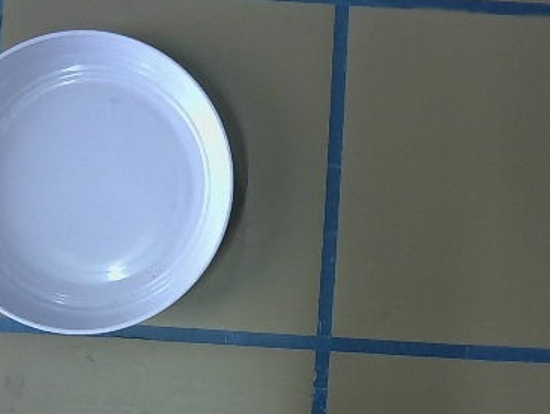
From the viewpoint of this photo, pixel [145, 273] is 47 centimetres away.
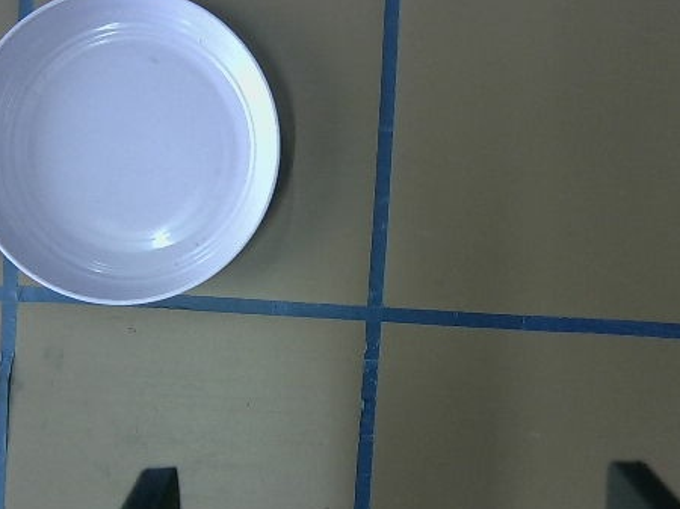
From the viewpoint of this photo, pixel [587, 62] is 45 centimetres away.
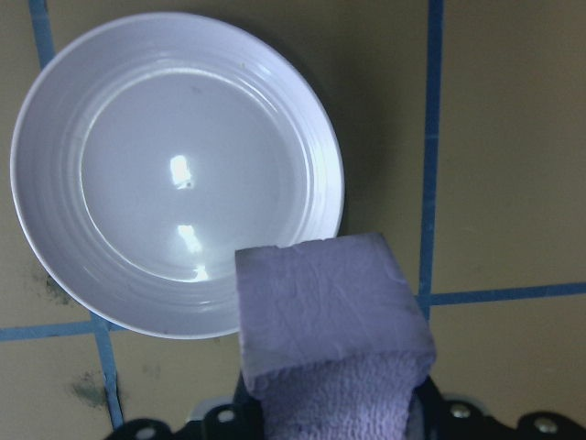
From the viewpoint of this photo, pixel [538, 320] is 33 centimetres away.
